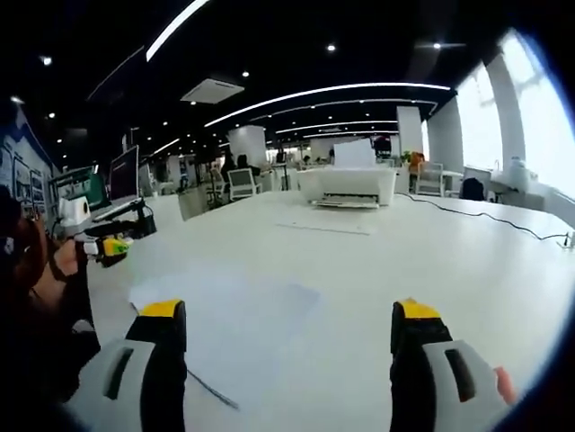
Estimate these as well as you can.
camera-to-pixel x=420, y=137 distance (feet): 13.6
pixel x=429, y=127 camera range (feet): 14.1
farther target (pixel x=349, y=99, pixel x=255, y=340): pixel x=349, y=99
